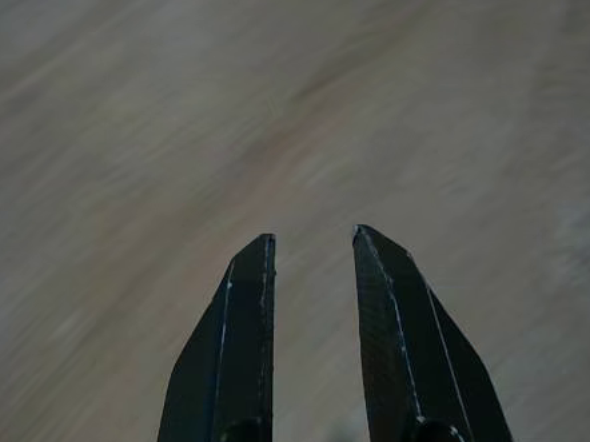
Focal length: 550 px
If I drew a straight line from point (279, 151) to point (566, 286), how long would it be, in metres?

About 0.133 m apart.

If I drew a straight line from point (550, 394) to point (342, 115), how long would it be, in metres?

About 0.157 m apart.

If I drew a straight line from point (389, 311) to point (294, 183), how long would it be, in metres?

About 0.164 m apart.

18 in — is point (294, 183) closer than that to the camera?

yes

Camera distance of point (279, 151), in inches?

About 10.2 in.

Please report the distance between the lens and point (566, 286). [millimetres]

Point (566, 286) sits about 198 mm away.

